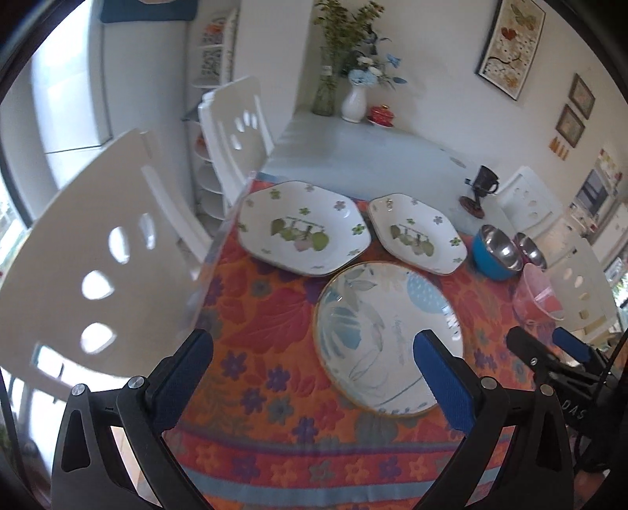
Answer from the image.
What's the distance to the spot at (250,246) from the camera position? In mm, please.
The depth is 300 mm.
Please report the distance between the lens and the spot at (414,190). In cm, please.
Around 54.8 cm.
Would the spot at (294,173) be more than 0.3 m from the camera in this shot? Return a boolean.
true
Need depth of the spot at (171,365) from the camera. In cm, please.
7.4 cm, roughly.
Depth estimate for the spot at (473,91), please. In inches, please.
It's roughly 26.6 in from the lens.
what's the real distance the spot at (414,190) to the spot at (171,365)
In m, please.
The distance is about 0.607 m.
